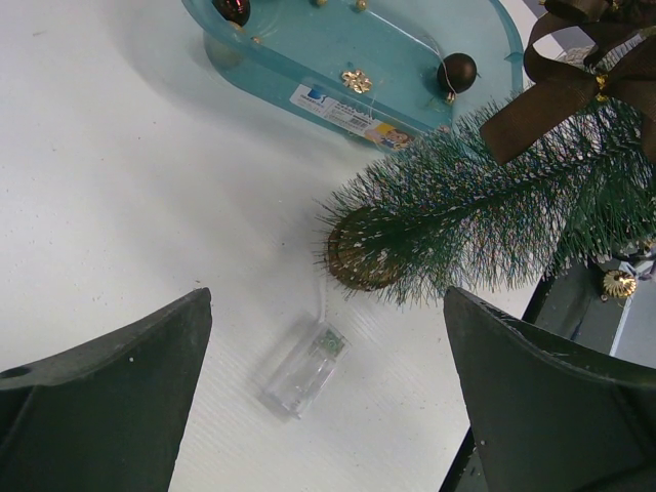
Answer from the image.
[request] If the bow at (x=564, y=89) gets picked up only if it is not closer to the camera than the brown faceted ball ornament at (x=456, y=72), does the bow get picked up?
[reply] no
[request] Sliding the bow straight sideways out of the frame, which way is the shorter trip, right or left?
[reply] right
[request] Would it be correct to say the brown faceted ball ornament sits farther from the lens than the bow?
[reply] yes
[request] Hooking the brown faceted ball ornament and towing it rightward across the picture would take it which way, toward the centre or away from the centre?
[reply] away from the centre
